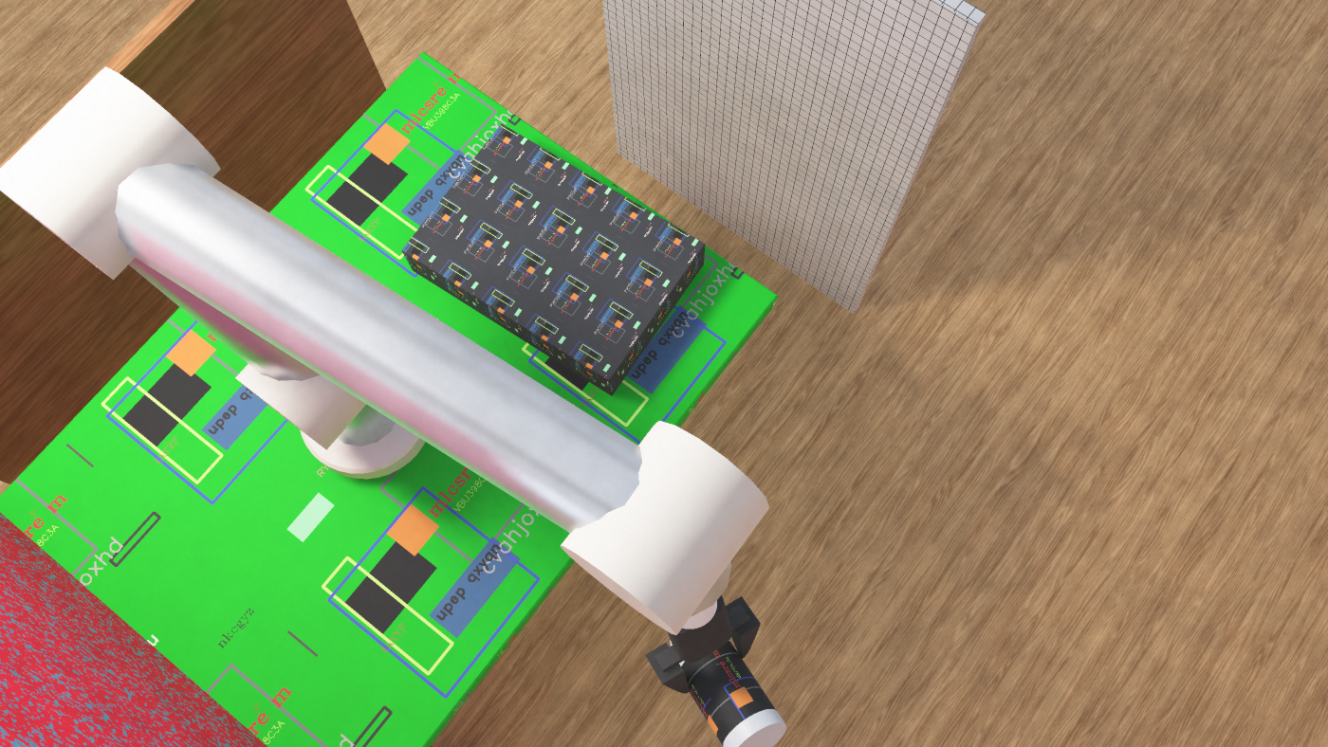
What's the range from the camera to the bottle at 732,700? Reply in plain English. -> Estimated at 101 centimeters.
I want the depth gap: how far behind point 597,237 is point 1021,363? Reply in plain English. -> Something like 83 centimeters.
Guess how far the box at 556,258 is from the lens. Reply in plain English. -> 126 centimeters or so.
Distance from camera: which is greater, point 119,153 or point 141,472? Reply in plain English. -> Point 141,472 lies farther out.
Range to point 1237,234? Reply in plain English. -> I'd say 218 centimeters.
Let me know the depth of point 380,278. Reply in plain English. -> Estimated at 132 centimeters.
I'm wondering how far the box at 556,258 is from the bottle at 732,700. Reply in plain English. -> I'd say 53 centimeters.
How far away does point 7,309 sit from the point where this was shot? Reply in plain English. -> 130 centimeters.
